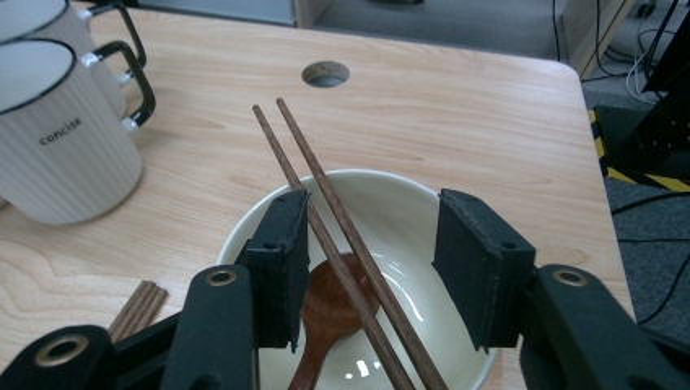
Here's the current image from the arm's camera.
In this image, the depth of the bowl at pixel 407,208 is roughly 0.186 m.
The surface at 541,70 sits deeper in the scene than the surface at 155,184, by 0.086 m.
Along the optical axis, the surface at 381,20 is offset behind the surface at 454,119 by 1.339 m.
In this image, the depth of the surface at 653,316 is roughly 0.799 m.
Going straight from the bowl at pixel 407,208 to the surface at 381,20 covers 1.692 m.
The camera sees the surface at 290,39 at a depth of 0.410 m.
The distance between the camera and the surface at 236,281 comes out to 0.067 m.
